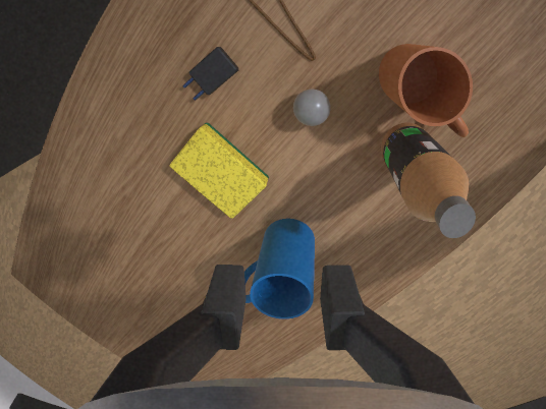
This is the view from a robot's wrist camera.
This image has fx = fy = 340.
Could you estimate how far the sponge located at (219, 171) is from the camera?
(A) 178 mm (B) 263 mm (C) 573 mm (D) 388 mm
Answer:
(D)
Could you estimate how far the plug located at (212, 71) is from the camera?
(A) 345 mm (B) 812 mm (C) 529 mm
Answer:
(A)
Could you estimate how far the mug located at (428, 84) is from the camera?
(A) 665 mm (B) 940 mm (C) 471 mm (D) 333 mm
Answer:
(D)
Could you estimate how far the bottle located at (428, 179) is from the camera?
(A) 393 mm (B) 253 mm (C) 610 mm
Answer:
(B)
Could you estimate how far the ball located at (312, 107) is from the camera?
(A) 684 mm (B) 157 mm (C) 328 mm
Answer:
(C)
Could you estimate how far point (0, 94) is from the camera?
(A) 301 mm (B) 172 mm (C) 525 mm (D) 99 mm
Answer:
(C)
